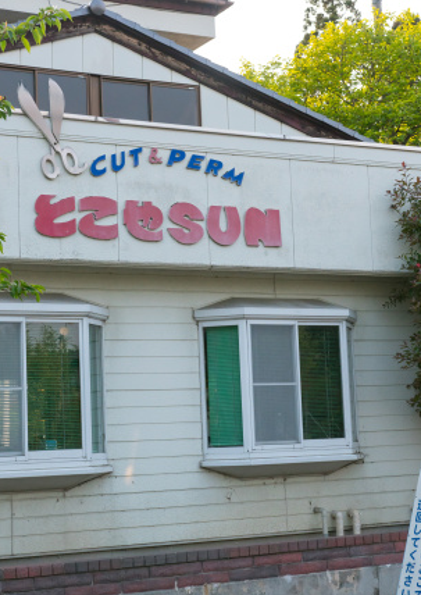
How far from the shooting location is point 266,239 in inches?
442

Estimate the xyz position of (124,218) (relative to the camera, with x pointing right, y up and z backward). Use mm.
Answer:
(-895, 816, -10539)

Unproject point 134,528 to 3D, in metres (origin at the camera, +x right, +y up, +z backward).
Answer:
(-0.80, -2.43, -10.60)

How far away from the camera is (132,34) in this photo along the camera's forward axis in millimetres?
13063

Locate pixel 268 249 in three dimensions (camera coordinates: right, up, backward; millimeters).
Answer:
(648, 532, -11260)

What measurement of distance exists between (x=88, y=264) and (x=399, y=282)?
158 inches

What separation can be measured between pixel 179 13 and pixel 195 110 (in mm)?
5609

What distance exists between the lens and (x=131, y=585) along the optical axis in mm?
9652

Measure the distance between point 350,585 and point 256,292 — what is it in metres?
3.39

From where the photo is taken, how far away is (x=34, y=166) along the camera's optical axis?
10.2 meters

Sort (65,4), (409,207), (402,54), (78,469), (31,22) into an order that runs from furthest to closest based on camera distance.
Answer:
(402,54) → (65,4) → (409,207) → (78,469) → (31,22)

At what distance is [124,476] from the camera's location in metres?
10.6

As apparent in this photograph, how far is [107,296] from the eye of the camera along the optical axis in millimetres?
10864

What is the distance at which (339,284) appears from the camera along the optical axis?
12094mm

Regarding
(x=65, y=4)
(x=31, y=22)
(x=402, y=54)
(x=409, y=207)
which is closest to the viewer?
(x=31, y=22)

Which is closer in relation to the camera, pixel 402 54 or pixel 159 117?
pixel 159 117

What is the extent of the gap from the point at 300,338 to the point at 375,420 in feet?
4.69

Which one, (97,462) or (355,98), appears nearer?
(97,462)

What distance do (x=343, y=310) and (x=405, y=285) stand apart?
0.99 m

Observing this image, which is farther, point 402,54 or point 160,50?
point 402,54

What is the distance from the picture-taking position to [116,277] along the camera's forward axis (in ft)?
35.8

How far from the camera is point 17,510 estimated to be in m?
10.1

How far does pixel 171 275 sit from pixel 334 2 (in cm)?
2890
